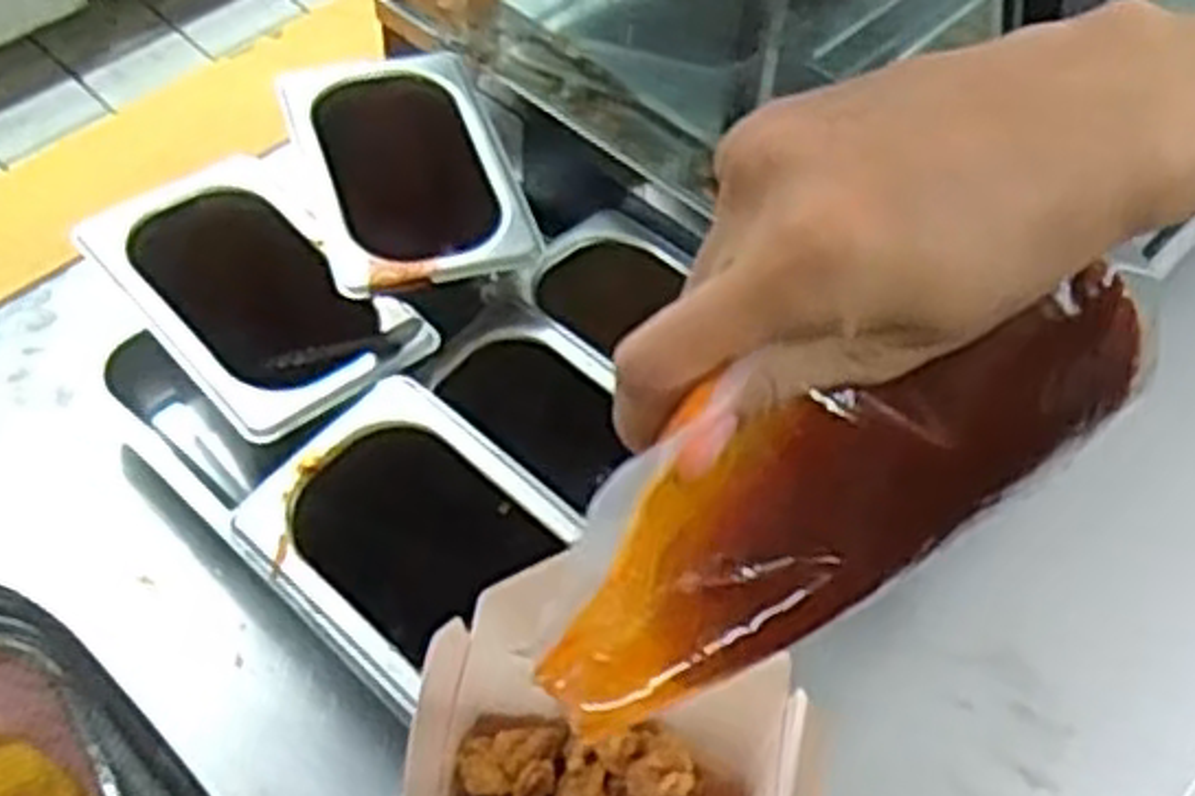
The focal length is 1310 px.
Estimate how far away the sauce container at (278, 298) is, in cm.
69.8
